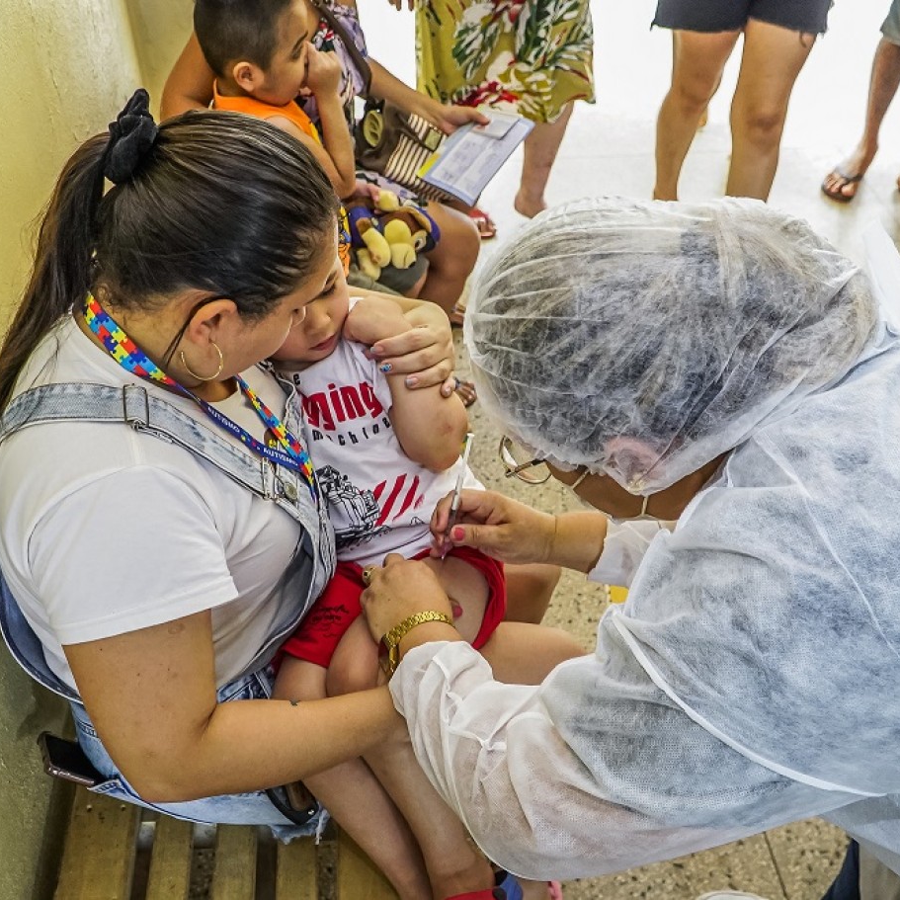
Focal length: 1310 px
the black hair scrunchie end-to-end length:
0.3ft
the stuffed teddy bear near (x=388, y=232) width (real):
0.5ft
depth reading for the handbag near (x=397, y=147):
7.7ft
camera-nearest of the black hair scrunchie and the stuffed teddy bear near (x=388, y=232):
the black hair scrunchie
